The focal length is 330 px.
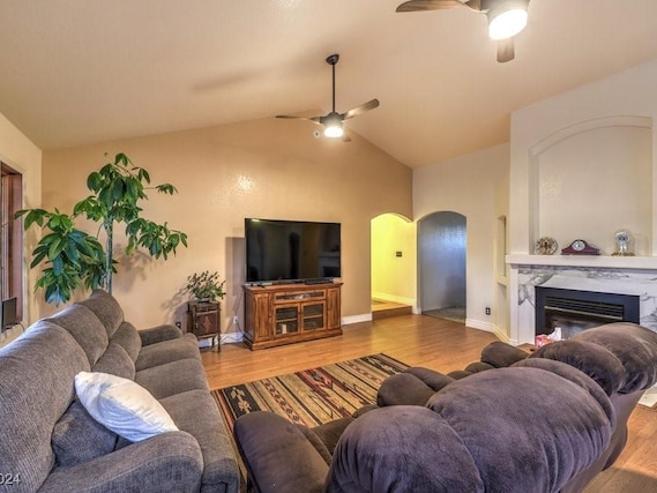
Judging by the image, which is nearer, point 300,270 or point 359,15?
point 359,15

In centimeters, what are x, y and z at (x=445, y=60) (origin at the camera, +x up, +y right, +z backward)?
(201, 126, -361)

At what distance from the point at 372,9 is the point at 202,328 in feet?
12.4

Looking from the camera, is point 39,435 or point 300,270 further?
point 300,270

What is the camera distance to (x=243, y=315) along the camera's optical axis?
477 centimetres

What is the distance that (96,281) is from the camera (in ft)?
11.6

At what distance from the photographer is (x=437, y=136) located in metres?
5.26

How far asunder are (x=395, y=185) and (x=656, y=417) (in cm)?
463

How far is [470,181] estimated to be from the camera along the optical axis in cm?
551

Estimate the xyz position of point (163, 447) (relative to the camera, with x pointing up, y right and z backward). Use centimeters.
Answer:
(-73, -60, -120)

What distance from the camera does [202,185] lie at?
454 centimetres

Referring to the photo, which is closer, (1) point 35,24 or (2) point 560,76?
(1) point 35,24

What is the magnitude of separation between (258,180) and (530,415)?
4656 millimetres

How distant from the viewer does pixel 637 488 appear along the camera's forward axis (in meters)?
1.89

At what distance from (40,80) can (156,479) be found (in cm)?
276

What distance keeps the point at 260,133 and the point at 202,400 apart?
4.05 m

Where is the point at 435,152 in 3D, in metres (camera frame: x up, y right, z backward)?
(1.61, 1.84, -5.74)

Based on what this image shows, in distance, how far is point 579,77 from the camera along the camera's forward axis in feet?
11.7

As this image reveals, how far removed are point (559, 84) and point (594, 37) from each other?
0.70 metres

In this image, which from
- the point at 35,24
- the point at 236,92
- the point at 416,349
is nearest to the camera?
the point at 35,24

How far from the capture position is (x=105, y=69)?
241cm

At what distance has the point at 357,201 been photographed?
19.2ft

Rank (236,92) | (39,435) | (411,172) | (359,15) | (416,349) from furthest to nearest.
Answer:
(411,172), (416,349), (236,92), (359,15), (39,435)
